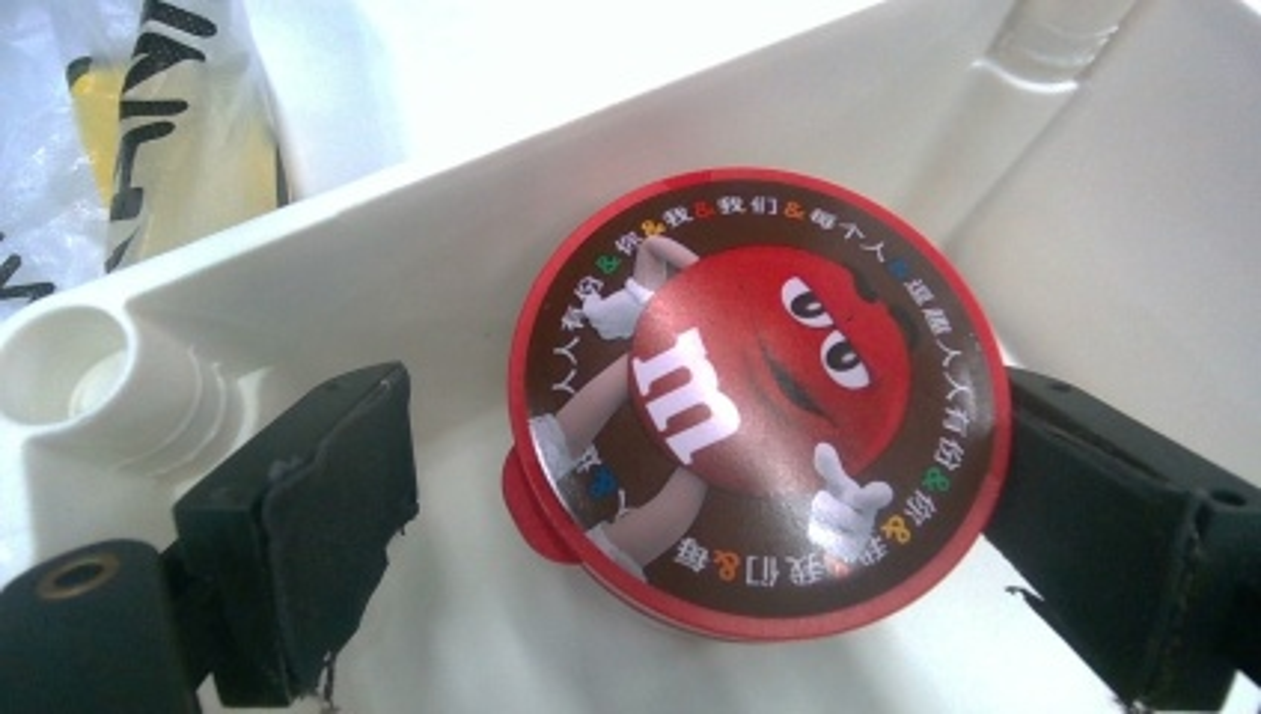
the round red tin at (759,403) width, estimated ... 2.4 inches.
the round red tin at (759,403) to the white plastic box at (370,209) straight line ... 2.3 inches.
